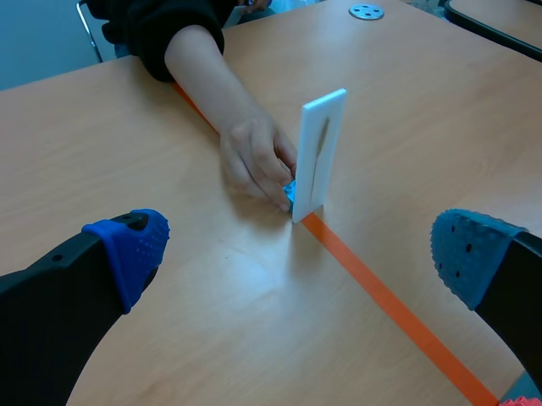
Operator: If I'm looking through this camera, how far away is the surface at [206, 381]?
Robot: approx. 267 millimetres
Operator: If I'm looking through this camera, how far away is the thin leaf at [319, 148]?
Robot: approx. 291 millimetres
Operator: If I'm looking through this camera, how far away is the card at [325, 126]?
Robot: approx. 274 millimetres
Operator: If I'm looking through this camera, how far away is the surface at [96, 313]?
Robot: approx. 82 millimetres
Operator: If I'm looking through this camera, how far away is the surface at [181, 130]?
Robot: approx. 435 millimetres
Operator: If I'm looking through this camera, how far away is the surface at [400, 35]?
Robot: approx. 599 millimetres
